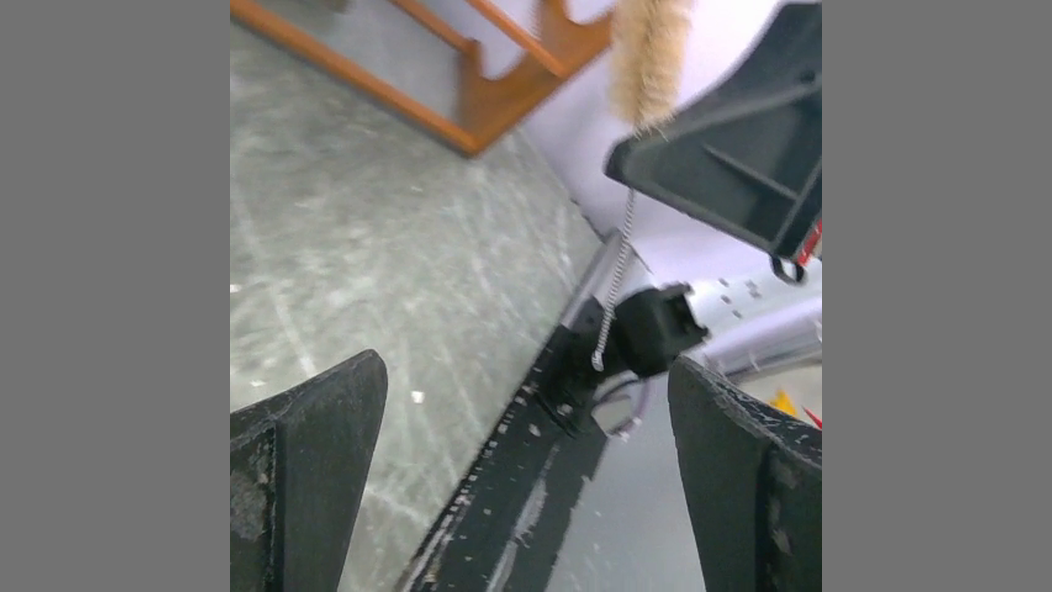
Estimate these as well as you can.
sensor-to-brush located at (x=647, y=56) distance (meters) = 0.174
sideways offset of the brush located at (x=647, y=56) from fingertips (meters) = right: 0.038
